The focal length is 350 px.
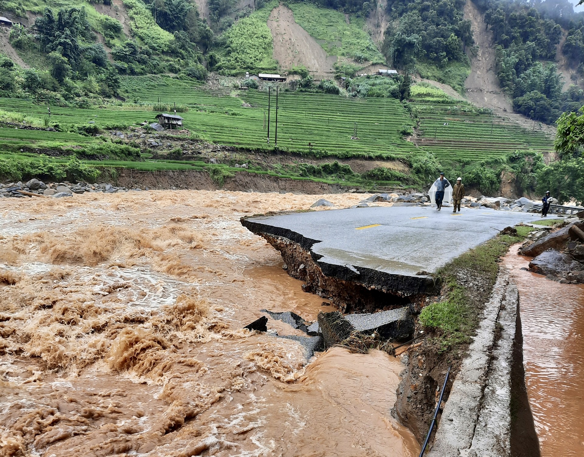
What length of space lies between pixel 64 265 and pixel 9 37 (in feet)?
234

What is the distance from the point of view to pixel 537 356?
10.8ft

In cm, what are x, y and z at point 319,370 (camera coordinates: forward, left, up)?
(366, -29, -151)

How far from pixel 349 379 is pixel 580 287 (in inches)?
178

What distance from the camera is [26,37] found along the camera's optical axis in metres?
55.9

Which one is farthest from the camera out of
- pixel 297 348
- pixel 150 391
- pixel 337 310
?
pixel 337 310

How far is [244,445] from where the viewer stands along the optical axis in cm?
261

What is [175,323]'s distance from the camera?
5043 millimetres

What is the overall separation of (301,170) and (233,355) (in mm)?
33509

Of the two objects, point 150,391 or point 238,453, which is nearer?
point 238,453

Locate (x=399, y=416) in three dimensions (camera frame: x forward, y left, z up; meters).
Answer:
(2.88, -0.90, -1.57)

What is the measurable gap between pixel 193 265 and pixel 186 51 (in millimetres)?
82764

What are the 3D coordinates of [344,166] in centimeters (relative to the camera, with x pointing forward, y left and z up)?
(3897, -589, 702)

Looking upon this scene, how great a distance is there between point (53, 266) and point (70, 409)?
5.21 meters

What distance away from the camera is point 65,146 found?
24703 millimetres

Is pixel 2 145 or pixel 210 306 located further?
pixel 2 145

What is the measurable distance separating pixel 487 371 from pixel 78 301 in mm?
5677

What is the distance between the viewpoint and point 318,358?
407 centimetres

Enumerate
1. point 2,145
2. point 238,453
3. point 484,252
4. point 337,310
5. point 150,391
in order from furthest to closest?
point 2,145 → point 484,252 → point 337,310 → point 150,391 → point 238,453

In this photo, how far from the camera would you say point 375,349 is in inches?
157

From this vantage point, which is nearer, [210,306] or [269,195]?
[210,306]

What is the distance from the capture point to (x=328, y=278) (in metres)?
5.88

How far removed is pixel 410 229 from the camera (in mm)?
8969
